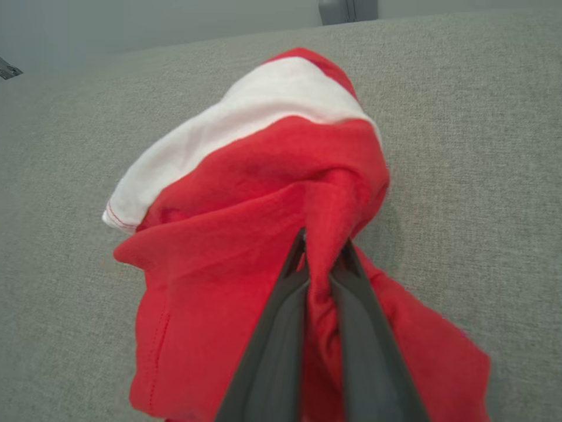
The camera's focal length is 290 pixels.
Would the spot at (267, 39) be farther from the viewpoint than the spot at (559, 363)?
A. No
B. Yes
B. Yes
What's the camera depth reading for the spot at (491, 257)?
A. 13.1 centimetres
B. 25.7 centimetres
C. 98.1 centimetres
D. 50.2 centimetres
A. 13.1 centimetres
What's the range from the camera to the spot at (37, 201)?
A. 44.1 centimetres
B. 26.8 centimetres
B. 26.8 centimetres
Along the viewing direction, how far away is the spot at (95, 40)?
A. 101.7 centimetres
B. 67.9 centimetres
B. 67.9 centimetres
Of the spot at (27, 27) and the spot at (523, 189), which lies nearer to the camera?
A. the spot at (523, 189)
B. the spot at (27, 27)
A. the spot at (523, 189)
